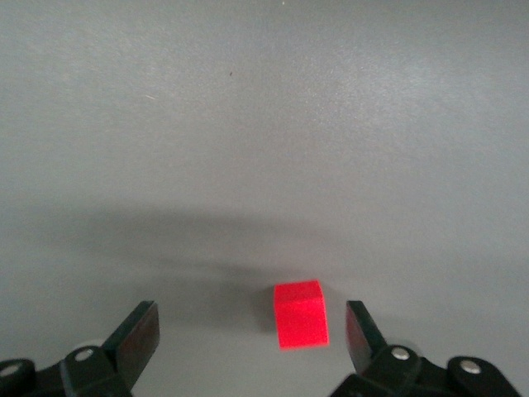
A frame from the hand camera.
Does a 2 cm opening suffice to grasp the red cube across its width? (yes/no)
No.
Give me the depth of the red cube. Use cm.
22.6 cm.
